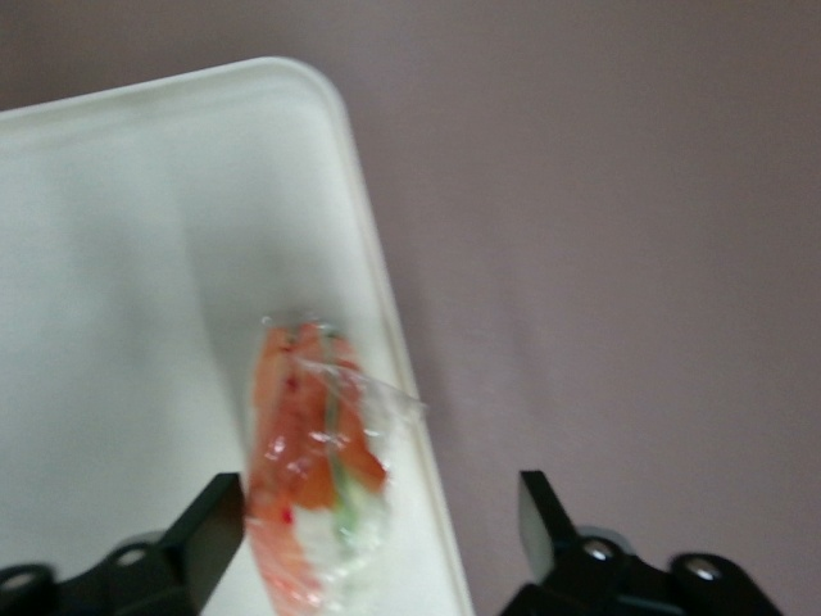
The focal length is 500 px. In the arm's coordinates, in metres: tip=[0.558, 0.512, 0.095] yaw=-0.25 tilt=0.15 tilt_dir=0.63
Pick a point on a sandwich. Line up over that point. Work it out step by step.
Sandwich: at (316, 462)
Going straight down, the gripper lands at: (383, 457)
Offset right in the image ~ -0.023 m
Offset up in the image ~ 0.001 m
Image right, in the arm's axes = (cos(yaw), sin(yaw)) = (cos(-0.25), sin(-0.25)) = (0.969, -0.247)
Image up, in the arm's axes = (-sin(yaw), cos(yaw)) = (0.247, 0.969)
Move = offset right * image right + offset up * image up = -0.023 * (0.969, -0.247) + 0.001 * (0.247, 0.969) = (-0.022, 0.007) m
New position = tip + move = (0.558, 0.512) + (-0.022, 0.007) = (0.536, 0.519) m
Length of the move = sqrt((-0.022)**2 + 0.007**2) = 0.023 m
Lined up to begin with (within 0.02 m)? 0.023 >= 0.02, so no
